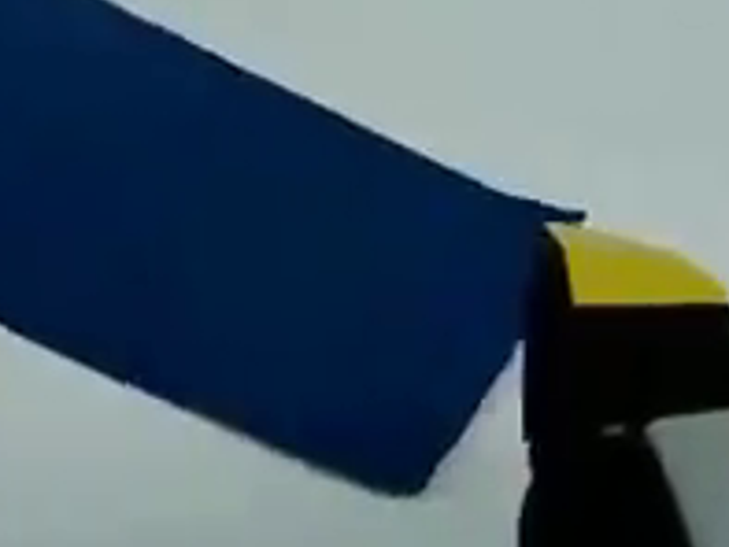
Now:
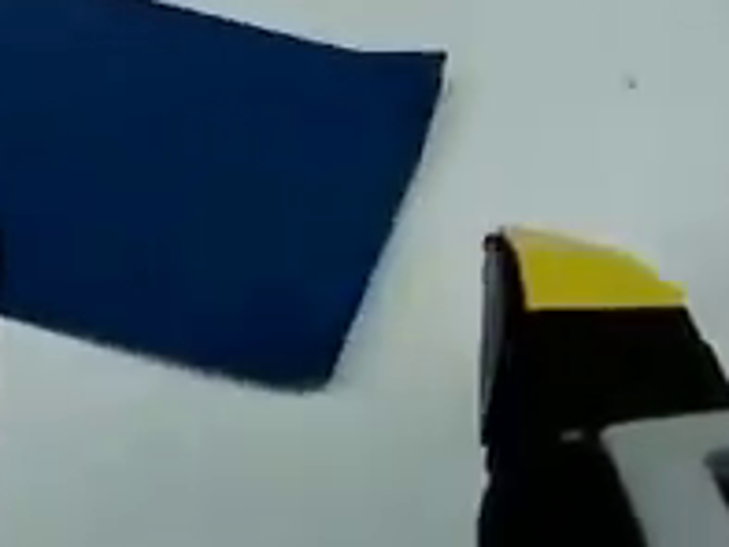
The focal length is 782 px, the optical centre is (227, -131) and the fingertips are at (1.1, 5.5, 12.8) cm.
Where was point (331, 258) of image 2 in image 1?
[425, 377]
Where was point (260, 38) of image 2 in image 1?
[373, 144]
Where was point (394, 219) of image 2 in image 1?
[501, 369]
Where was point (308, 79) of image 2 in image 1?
[418, 198]
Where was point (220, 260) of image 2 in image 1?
[304, 357]
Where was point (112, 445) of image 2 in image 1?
[166, 502]
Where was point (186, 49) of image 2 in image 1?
[299, 142]
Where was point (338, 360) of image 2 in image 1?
[434, 472]
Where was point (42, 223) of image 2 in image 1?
[131, 285]
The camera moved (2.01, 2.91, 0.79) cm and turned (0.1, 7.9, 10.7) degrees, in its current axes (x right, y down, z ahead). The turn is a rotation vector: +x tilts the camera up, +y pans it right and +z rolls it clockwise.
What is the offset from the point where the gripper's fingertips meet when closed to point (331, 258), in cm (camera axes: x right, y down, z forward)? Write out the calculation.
In image 1: (425, 377)
Lens distortion: too large to triangulate
Depth ~ 16.0 cm
Right of the camera ~ 2.4 cm
Down from the camera ~ 8.8 cm
From the fingertips = (right, down, depth) - fingertips = (2.4, 8.8, 16.0) - (1.1, 5.5, 12.8) = (1.3, 3.3, 3.2) cm
Would closing now pinch that exact spot? no
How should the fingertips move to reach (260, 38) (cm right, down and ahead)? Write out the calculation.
In image 1: (373, 144)
Lens distortion: too large to triangulate
Depth ~ 21.2 cm
Right of the camera = (x - centre x) * depth / focal length = (260 - 227) * 21.2 / 782 = 0.9 cm
Down from the camera = (y - centre y) * depth / focal length = (38 - (-131)) * 21.2 / 782 = 4.6 cm
From the fingertips = (right, down, depth) - fingertips = (0.9, 4.6, 21.2) - (1.1, 5.5, 12.8) = (-0.2, -0.9, 8.4) cm
Would closing now pinch that exact spot? no
